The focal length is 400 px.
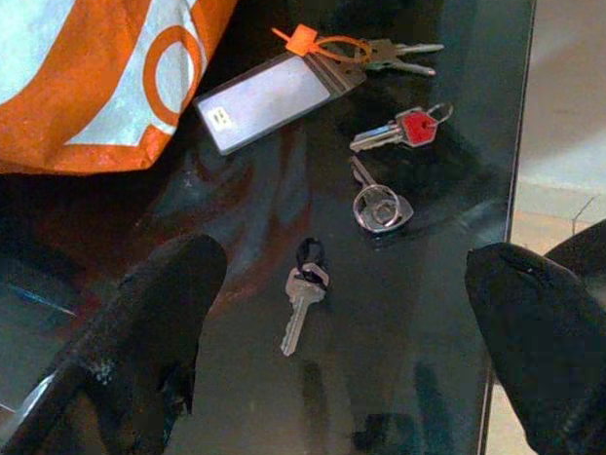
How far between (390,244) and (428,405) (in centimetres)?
8.3

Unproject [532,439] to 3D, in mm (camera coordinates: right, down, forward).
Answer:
(42, 39, 72)

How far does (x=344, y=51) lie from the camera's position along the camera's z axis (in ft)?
0.915

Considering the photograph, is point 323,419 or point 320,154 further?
point 320,154

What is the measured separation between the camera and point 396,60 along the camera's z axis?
0.266 metres

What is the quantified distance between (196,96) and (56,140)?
10.6cm

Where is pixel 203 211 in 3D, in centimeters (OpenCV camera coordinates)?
(-6.2, -1.0, 24.8)

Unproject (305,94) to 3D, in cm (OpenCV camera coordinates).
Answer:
(0.2, -9.1, 26.9)

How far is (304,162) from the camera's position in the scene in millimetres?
249

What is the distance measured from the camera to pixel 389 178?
0.772 feet

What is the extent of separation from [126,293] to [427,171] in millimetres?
200

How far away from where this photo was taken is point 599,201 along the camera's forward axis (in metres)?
0.861

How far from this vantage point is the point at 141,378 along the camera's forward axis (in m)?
0.064

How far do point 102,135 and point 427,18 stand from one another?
234mm

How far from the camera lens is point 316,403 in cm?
19.3

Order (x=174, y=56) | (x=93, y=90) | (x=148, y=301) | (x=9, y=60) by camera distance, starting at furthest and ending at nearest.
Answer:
(x=174, y=56) > (x=93, y=90) > (x=9, y=60) > (x=148, y=301)

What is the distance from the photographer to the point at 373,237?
0.222 meters

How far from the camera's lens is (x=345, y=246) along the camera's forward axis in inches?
8.76

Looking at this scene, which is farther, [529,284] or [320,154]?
[320,154]

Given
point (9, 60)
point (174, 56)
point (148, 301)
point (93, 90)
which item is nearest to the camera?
point (148, 301)

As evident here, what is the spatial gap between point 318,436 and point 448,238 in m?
0.121

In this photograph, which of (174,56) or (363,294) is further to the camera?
(174,56)
